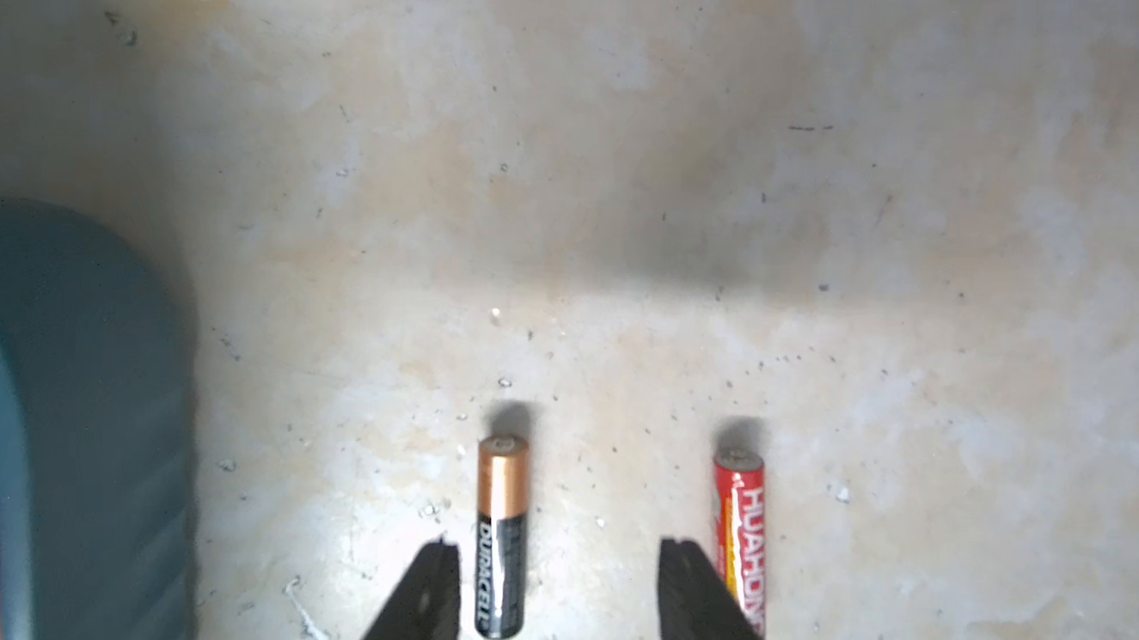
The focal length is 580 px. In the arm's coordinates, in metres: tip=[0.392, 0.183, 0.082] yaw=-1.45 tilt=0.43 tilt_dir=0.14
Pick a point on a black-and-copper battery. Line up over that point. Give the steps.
Black-and-copper battery: at (500, 539)
Going straight down, the gripper lands at: (550, 435)
Gap right in the picture ≈ -0.014 m
Gap up in the picture ≈ -0.022 m
Picture right, in the arm's axes = (cos(yaw), sin(yaw)) = (cos(-1.45), sin(-1.45)) = (0.121, -0.993)
Picture up, in the arm's axes = (-sin(yaw), cos(yaw)) = (0.993, 0.121)
Move = gap right × picture right + gap up × picture up = -0.014 × (0.121, -0.993) + (-0.022) × (0.993, 0.121) = (-0.024, 0.011) m
New position = tip + move = (0.392, 0.183) + (-0.024, 0.011) = (0.368, 0.194) m
Length of the move = √((-0.024)² + 0.011²) = 0.026 m
Already lined up (within 0.02 m)? 0.026 ≥ 0.02, so no
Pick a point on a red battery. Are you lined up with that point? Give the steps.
Red battery: at (742, 517)
Going straight down, the gripper lands at: (550, 435)
Gap right in the picture ≈ 0.049 m
Gap up in the picture ≈ -0.016 m
Picture right, in the arm's axes = (cos(yaw), sin(yaw)) = (cos(-1.45), sin(-1.45)) = (0.121, -0.993)
Picture up, in the arm's axes = (-sin(yaw), cos(yaw)) = (0.993, 0.121)
Move = gap right × picture right + gap up × picture up = 0.049 × (0.121, -0.993) + (-0.016) × (0.993, 0.121) = (-0.010, -0.051) m
New position = tip + move = (0.392, 0.183) + (-0.010, -0.051) = (0.382, 0.132) m
Length of the move = √((-0.010)² + (-0.051)²) = 0.052 m
Lined up (within 0.02 m)? 0.052 ≥ 0.02, so no
